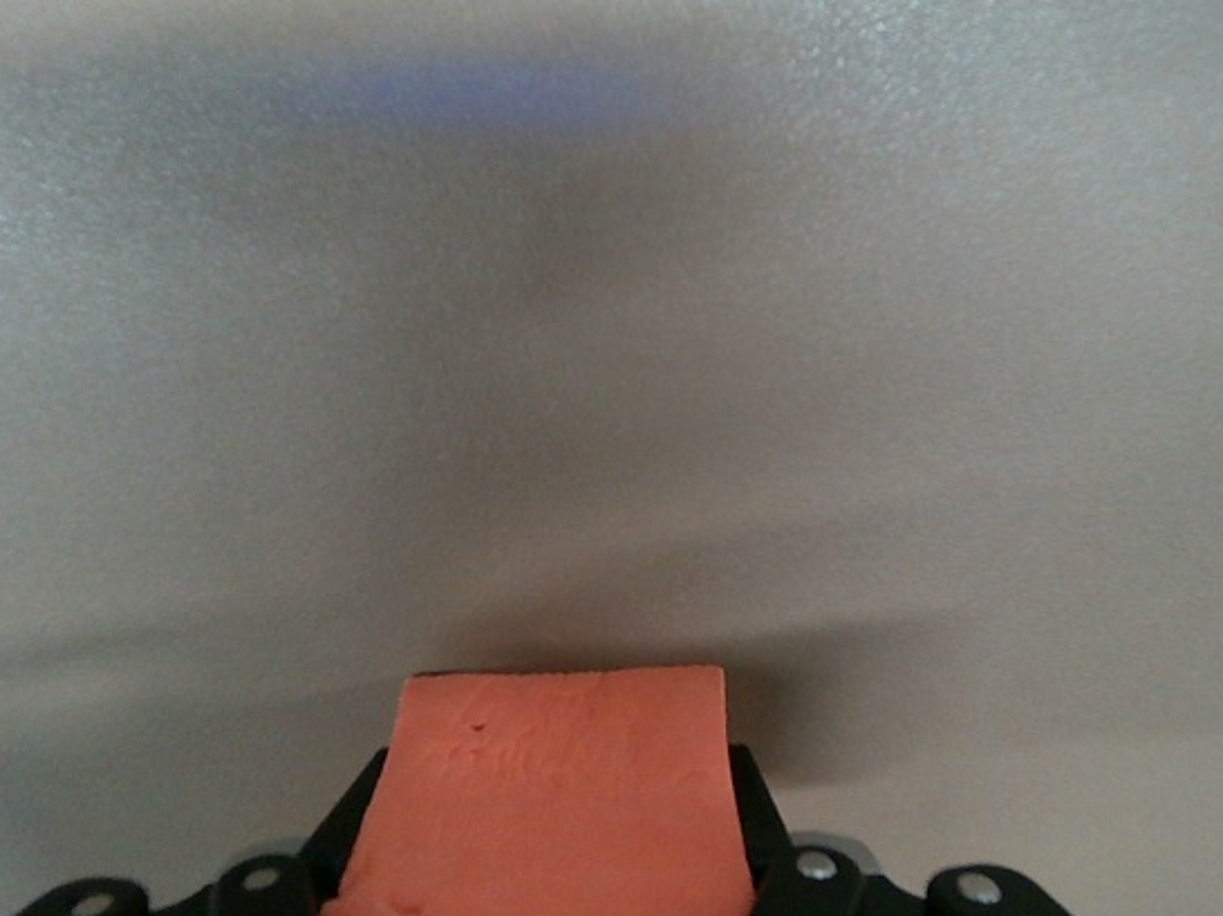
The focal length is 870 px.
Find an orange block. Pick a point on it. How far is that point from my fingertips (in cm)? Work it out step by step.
Where the fingertips would meet: at (564, 785), depth ≈ 16.4 cm
Orange block: at (549, 852), depth ≈ 11.9 cm
Forward = object depth - fingertip depth = 11.9 - 16.4 = -4.5 cm
Right of the fingertips ≈ 0.1 cm
Down from the fingertips ≈ -0.7 cm
Distance = sqrt(forward^2 + right^2 + down^2) = sqrt((-4.5)^2 + 0.1^2 + (-0.7)^2) = 4.6 cm
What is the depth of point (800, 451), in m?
0.136
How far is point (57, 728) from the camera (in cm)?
16.0
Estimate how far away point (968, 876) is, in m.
0.109
